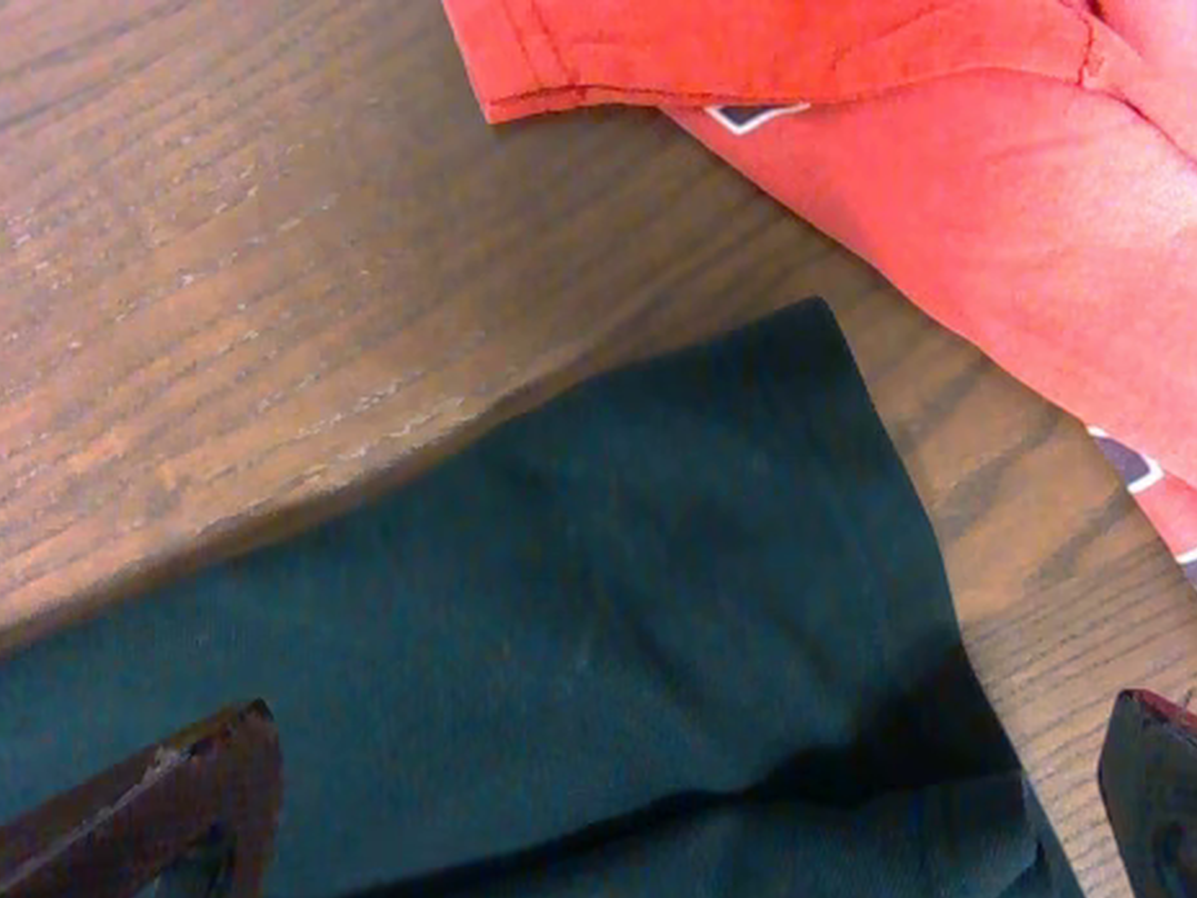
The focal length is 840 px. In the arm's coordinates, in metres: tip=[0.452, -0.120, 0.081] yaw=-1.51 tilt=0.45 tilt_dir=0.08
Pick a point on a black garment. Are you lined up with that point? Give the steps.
Black garment: pixel (602, 659)
Going straight down, the gripper lands at: (689, 635)
Gap right in the image ~ -0.018 m
Gap up in the image ~ -0.005 m
Image right, in the arm's axes = (cos(yaw), sin(yaw)) = (cos(-1.51), sin(-1.51)) = (0.061, -0.998)
Image up, in the arm's axes = (-sin(yaw), cos(yaw)) = (0.998, 0.061)
Move = gap right * image right + gap up * image up = -0.018 * (0.061, -0.998) + (-0.005) * (0.998, 0.061) = (-0.006, 0.018) m
New position = tip + move = (0.452, -0.120) + (-0.006, 0.018) = (0.446, -0.102) m
Distance to move = sqrt((-0.006)**2 + 0.018**2) = 0.019 m
Lined up (within 0.02 m)? 0.019 < 0.02, so yes
